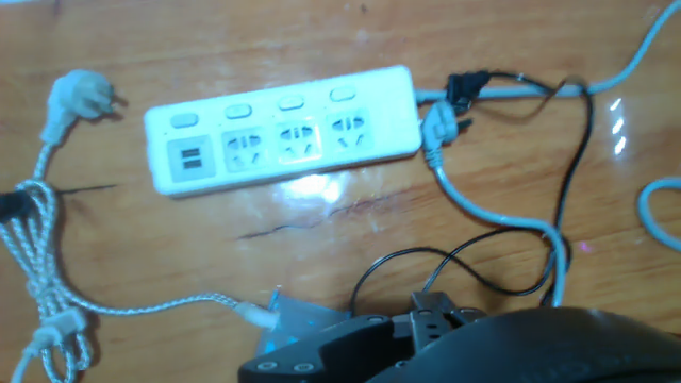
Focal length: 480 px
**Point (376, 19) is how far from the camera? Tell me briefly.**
The depth of point (376, 19) is 423 millimetres.

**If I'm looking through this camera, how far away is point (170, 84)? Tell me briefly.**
From where the picture was taken, point (170, 84) is about 410 millimetres away.

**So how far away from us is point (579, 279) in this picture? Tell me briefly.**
The distance from the camera to point (579, 279) is 420 millimetres.

